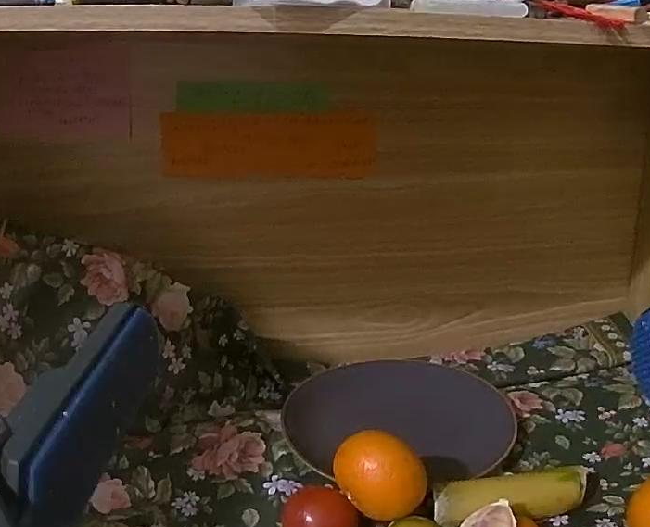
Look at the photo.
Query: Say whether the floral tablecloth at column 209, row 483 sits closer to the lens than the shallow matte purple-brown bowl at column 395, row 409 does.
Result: yes
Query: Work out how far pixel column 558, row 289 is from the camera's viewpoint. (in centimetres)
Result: 61.6
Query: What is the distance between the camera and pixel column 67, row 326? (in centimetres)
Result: 42.7
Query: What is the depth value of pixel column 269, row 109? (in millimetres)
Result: 518
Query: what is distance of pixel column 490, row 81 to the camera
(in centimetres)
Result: 52.9
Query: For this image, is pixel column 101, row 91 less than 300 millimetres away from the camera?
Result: no
